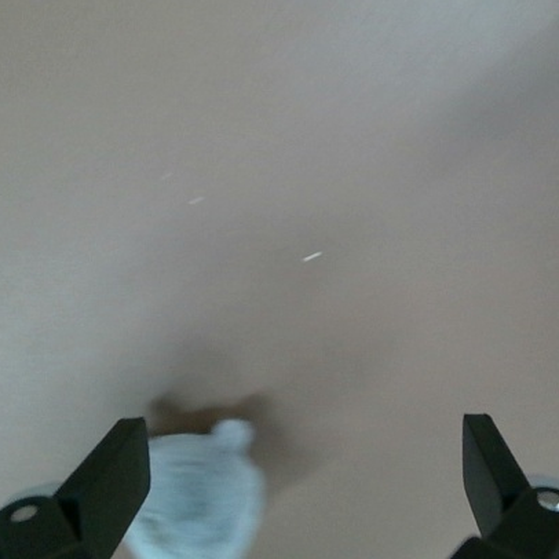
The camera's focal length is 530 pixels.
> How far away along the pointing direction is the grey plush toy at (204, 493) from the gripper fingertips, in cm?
17.1
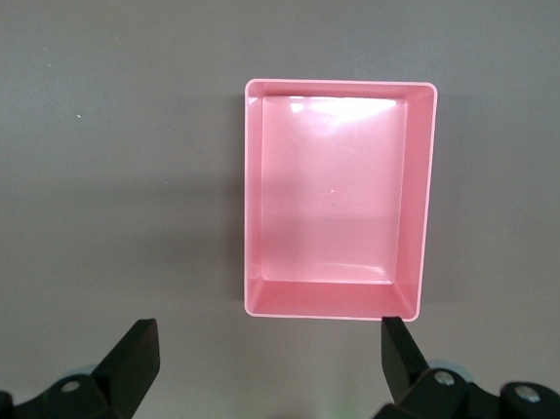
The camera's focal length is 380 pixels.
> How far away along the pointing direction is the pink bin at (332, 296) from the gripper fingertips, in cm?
39.5
